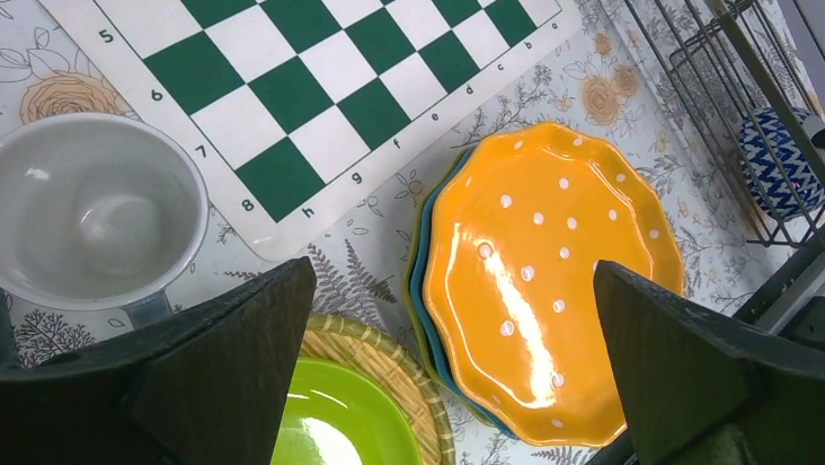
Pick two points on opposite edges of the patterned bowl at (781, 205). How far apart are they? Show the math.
Real span: about 10.3 cm
Edges: (744, 121), (801, 214)
Span in pixels = sqrt((801 - 744)^2 + (214 - 121)^2) = 109 px
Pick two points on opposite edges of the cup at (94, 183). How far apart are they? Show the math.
Real span: about 6.7 cm
Edges: (64, 308), (111, 115)
Span in pixels = sqrt((111 - 64)^2 + (308 - 115)^2) = 199 px
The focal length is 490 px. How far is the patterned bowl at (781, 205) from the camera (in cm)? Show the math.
Depth = focal length * real span / span in pixels = 490 * 10.3 / 109 = 46.3 cm
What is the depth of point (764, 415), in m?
0.066
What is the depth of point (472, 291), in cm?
27.7
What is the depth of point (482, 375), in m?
0.266
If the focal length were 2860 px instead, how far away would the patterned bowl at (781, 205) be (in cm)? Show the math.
Depth = focal length * real span / span in pixels = 2860 * 10.3 / 109 = 270.3 cm
